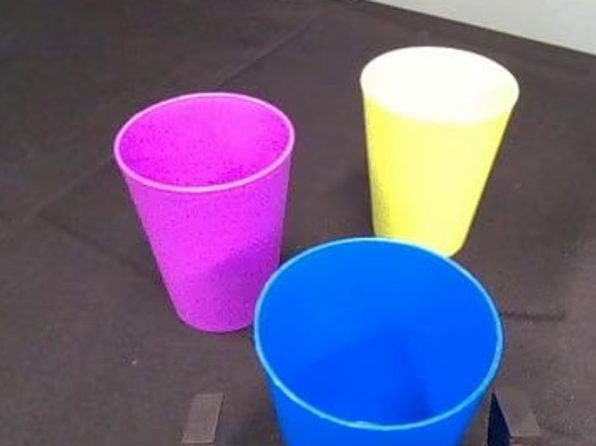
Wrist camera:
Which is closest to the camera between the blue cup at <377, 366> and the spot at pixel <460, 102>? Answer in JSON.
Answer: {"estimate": "blue cup at <377, 366>"}
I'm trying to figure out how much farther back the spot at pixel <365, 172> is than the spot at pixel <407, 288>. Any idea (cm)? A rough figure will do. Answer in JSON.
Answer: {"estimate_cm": 16}
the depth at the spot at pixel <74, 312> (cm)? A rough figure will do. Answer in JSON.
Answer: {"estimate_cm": 28}
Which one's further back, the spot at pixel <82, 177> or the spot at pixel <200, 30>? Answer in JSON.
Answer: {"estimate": "spot at pixel <200, 30>"}
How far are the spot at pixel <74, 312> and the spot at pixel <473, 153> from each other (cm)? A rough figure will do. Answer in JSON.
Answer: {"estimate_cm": 18}
